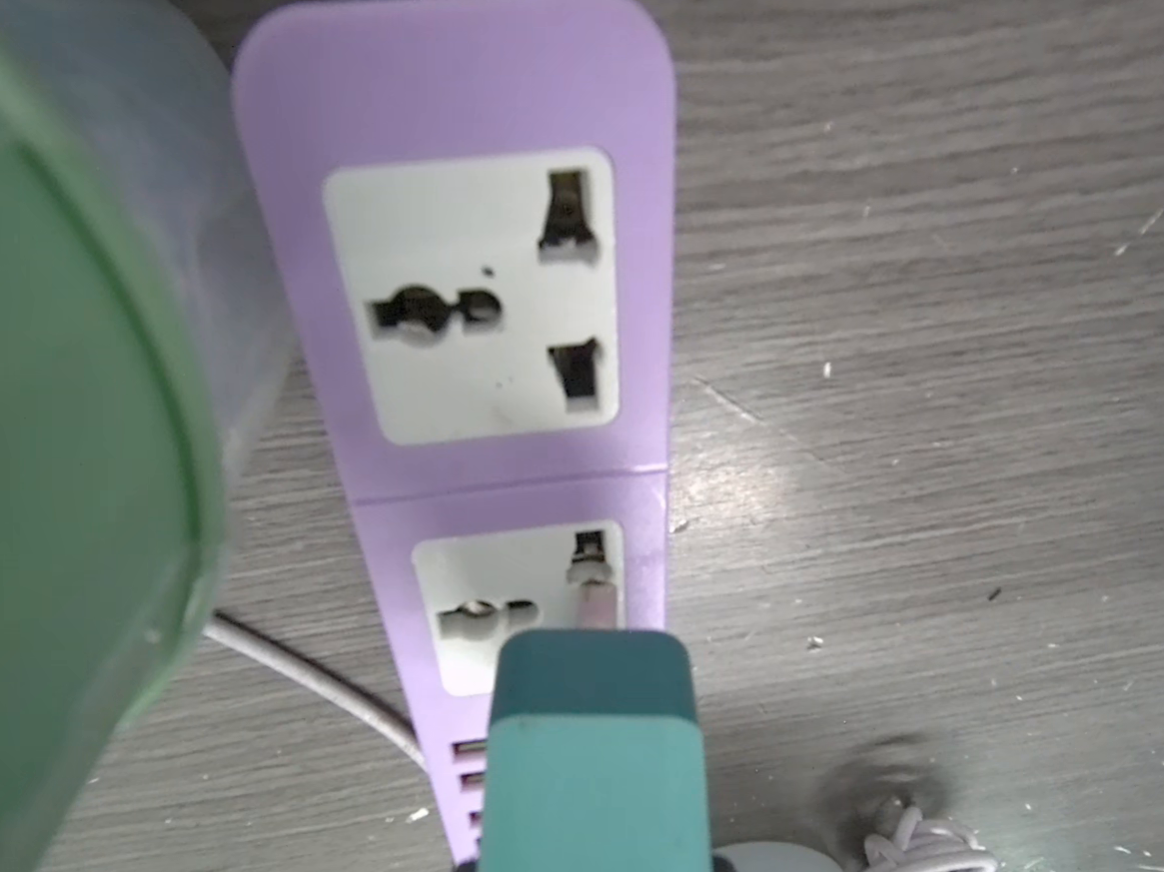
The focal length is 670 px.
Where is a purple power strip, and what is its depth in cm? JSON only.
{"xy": [520, 69], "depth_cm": 7.2}
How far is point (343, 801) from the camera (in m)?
0.180
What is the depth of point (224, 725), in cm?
16.0
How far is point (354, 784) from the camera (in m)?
0.177
